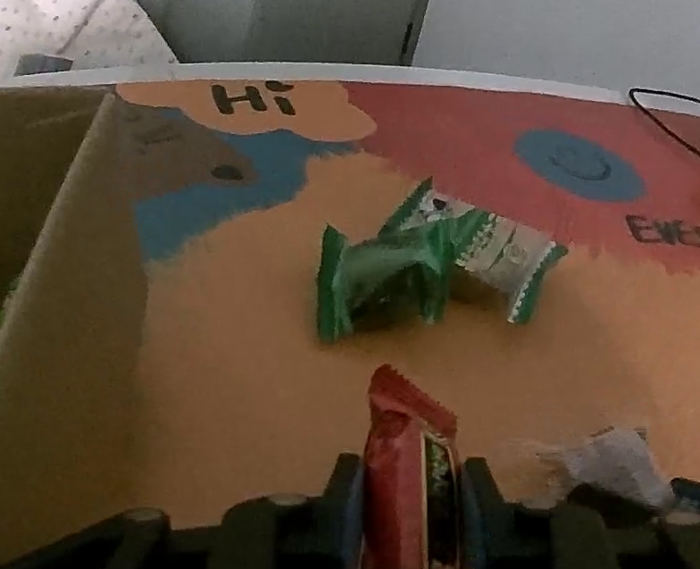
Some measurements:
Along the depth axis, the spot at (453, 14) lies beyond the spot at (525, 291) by 148.6 centimeters.
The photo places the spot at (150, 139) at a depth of 35.6 centimeters.
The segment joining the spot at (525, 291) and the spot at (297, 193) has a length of 12.6 centimeters.
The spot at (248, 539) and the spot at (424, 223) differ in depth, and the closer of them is the spot at (248, 539).
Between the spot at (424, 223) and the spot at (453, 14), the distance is 167.1 centimeters.
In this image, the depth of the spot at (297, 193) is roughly 33.7 centimeters.
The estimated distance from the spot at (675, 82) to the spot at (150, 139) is 99.0 centimeters.
